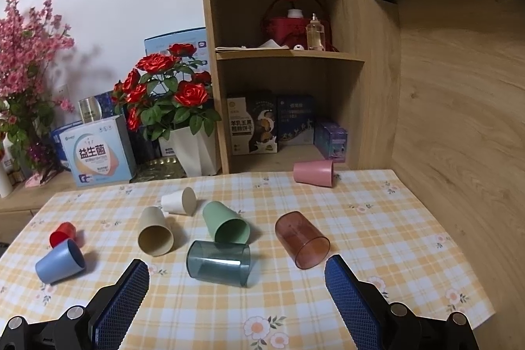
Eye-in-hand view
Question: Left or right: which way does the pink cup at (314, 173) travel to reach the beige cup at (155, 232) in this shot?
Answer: left

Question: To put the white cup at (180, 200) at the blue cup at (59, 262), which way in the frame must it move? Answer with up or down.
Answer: down

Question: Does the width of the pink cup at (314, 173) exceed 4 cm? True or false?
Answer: true

